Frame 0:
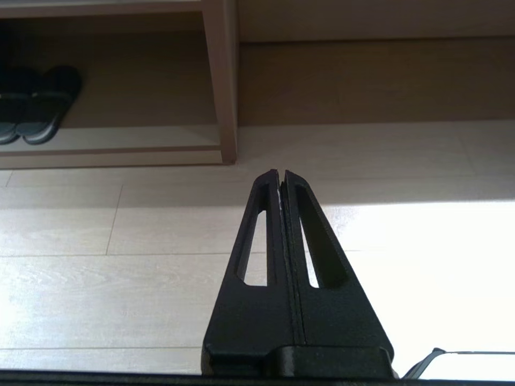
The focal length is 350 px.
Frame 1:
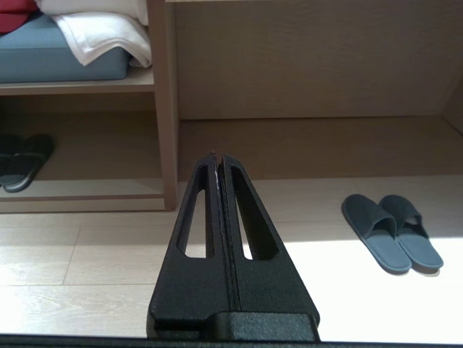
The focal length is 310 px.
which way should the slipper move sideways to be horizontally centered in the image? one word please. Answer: left
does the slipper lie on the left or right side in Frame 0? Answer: left
